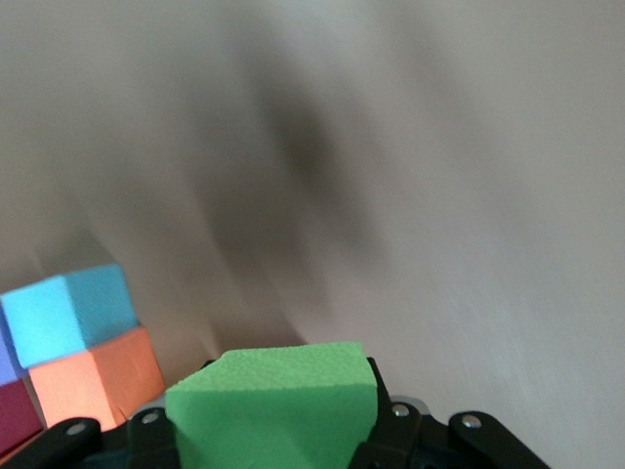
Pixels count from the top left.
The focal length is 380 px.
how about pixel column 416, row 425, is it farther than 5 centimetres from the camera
yes
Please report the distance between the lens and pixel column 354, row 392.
10.4 centimetres
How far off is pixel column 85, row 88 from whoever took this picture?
32.9 centimetres
